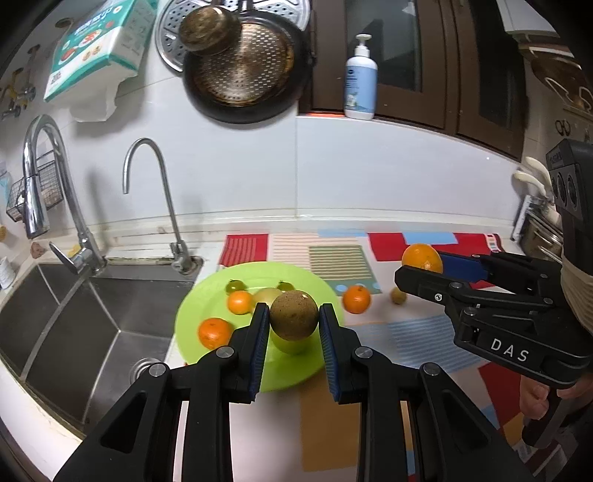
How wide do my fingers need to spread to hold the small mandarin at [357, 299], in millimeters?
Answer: roughly 42 millimeters
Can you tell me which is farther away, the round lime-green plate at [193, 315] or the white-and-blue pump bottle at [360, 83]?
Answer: the white-and-blue pump bottle
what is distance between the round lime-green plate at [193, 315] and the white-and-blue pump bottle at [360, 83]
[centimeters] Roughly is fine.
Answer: roughly 48 centimeters
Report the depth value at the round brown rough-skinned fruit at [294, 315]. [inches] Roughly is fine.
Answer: roughly 4 inches
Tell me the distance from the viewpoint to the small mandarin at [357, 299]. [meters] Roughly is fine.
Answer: roughly 0.29 meters
